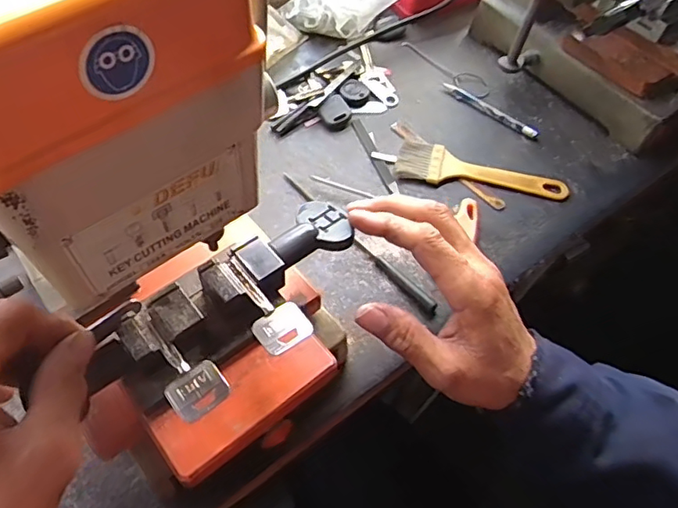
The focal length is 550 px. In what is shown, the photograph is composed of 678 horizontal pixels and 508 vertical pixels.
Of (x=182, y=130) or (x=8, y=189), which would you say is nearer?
(x=8, y=189)

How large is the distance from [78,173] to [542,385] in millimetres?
275

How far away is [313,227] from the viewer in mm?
338

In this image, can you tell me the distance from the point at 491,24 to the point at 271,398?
0.451 metres

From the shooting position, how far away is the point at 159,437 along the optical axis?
0.933 feet

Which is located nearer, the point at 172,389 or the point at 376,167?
the point at 172,389

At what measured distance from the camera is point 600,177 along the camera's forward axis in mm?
489

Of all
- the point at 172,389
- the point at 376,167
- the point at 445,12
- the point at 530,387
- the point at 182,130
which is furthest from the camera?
the point at 445,12

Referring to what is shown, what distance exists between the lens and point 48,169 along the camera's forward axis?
172 millimetres

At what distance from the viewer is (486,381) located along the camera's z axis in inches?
12.70

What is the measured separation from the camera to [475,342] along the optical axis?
0.322 m

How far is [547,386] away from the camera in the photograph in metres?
0.332

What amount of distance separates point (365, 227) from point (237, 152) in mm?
117

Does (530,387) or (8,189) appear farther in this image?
(530,387)

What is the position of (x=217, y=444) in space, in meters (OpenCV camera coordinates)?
(-0.063, 0.099, 0.285)

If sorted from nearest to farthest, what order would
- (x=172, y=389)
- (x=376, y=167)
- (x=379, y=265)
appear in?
(x=172, y=389), (x=379, y=265), (x=376, y=167)

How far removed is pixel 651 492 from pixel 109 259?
0.318 m

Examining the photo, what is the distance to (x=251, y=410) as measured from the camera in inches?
11.66

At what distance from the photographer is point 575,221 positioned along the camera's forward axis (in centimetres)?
47.1

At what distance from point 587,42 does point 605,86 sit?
0.141 feet

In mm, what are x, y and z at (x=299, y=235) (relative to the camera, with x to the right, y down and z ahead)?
(-24, -11, 329)

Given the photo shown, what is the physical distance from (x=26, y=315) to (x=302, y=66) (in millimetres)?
389

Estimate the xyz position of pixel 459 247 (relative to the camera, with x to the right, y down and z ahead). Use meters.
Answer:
(0.072, -0.004, 0.341)
